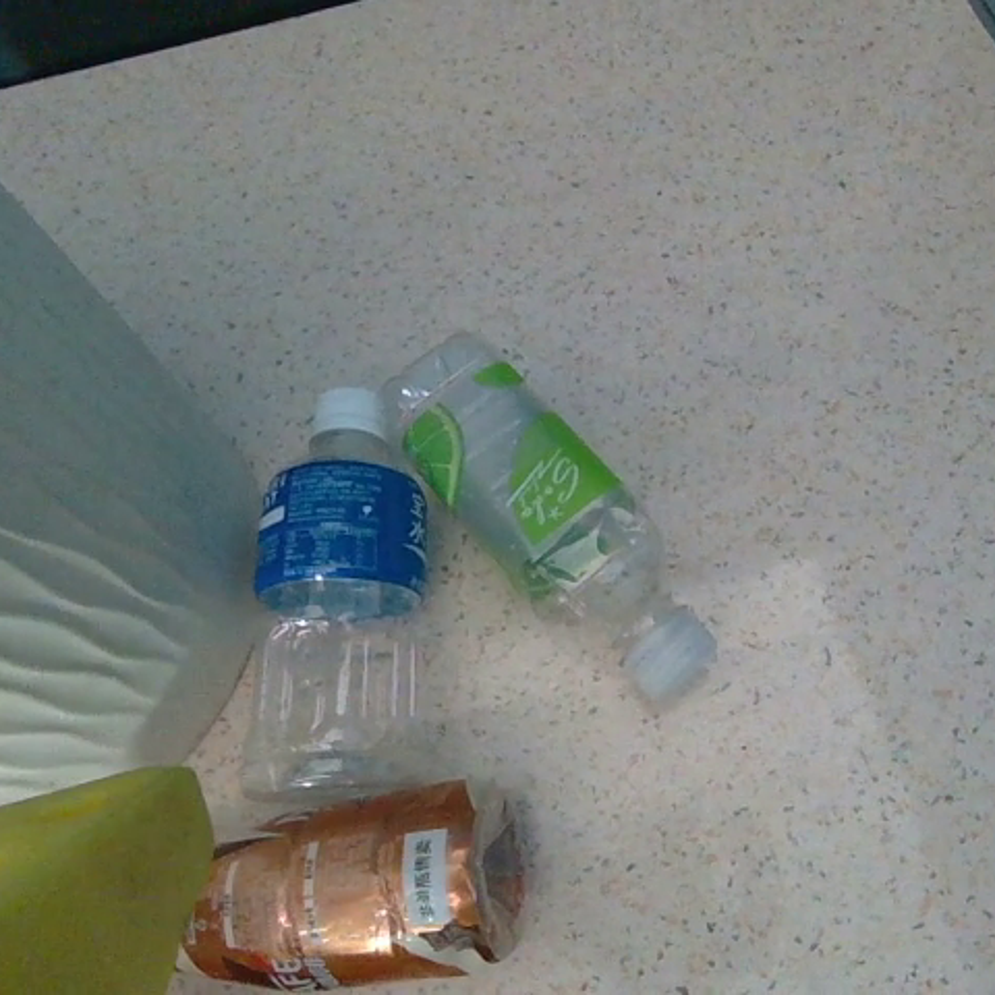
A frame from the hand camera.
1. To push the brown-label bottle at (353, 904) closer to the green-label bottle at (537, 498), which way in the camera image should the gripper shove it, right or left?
right
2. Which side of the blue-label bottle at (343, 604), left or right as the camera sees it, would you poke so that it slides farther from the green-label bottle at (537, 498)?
right
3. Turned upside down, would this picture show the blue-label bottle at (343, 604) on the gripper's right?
yes
